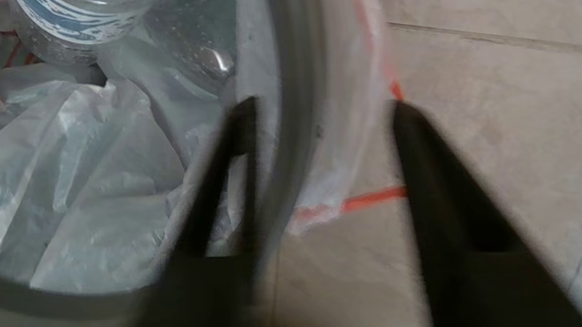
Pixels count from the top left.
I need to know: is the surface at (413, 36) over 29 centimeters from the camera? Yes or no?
Yes.
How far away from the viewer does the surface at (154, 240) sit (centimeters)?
Around 20.4 centimeters.
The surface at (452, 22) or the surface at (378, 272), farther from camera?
The surface at (378, 272).
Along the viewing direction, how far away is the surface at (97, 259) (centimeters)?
Around 21.0 centimeters.
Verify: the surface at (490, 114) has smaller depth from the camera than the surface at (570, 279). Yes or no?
Yes.
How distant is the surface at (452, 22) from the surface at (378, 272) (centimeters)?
Around 27.6 centimeters.
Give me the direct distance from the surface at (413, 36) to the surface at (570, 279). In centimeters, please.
Around 30.2 centimeters.
